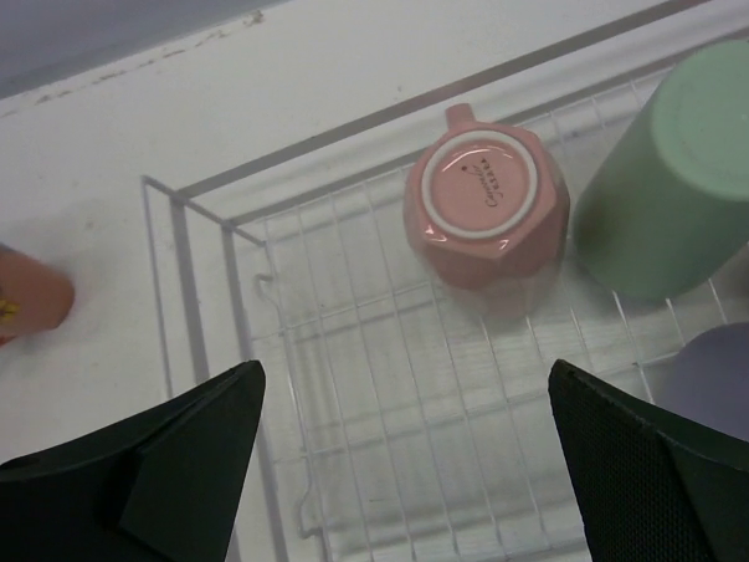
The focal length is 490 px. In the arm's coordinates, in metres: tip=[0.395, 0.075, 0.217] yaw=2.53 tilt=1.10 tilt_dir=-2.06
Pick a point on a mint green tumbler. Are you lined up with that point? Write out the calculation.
Mint green tumbler: at (699, 173)
Going straight down, the gripper lands at: (475, 389)
Offset right in the picture ≈ 0.098 m
Offset up in the picture ≈ 0.066 m
Picture right, in the arm's axes = (cos(yaw), sin(yaw)) = (cos(2.53), sin(2.53)) = (-0.819, 0.574)
Picture up, in the arm's axes = (-sin(yaw), cos(yaw)) = (-0.574, -0.819)
Move = offset right × picture right + offset up × picture up = 0.098 × (-0.819, 0.574) + 0.066 × (-0.574, -0.819) = (-0.118, 0.002) m
Target = tip + move = (0.395, 0.075) + (-0.118, 0.002) = (0.277, 0.077) m
Length of the move = √((-0.118)² + 0.002²) = 0.118 m
Lined up (within 0.02 m)? 0.118 ≥ 0.02, so no
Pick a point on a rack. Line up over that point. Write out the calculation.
Rack: at (410, 466)
Going straight down, the gripper lands at: (475, 389)
Offset right in the picture ≈ -0.048 m
Offset up in the picture ≈ -0.053 m
Picture right, in the arm's axes = (cos(yaw), sin(yaw)) = (cos(2.53), sin(2.53)) = (-0.819, 0.574)
Picture up, in the arm's axes = (-sin(yaw), cos(yaw)) = (-0.574, -0.819)
Move = offset right × picture right + offset up × picture up = -0.048 × (-0.819, 0.574) + (-0.053) × (-0.574, -0.819) = (0.070, 0.016) m
Target = tip + move = (0.395, 0.075) + (0.070, 0.016) = (0.465, 0.091) m
Length of the move = √(0.070² + 0.016²) = 0.072 m
Lined up before the move (within 0.02 m)? 0.072 ≥ 0.02, so no
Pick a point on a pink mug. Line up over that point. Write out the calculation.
Pink mug: at (487, 195)
Going straight down, the gripper lands at: (475, 389)
Offset right in the picture ≈ 0.024 m
Offset up in the picture ≈ 0.072 m
Picture right, in the arm's axes = (cos(yaw), sin(yaw)) = (cos(2.53), sin(2.53)) = (-0.819, 0.574)
Picture up, in the arm's axes = (-sin(yaw), cos(yaw)) = (-0.574, -0.819)
Move = offset right × picture right + offset up × picture up = 0.024 × (-0.819, 0.574) + 0.072 × (-0.574, -0.819) = (-0.061, -0.045) m
Target = tip + move = (0.395, 0.075) + (-0.061, -0.045) = (0.334, 0.030) m
Length of the move = √((-0.061)² + (-0.045)²) = 0.076 m
Lined up before the move (within 0.02 m)? 0.076 ≥ 0.02, so no
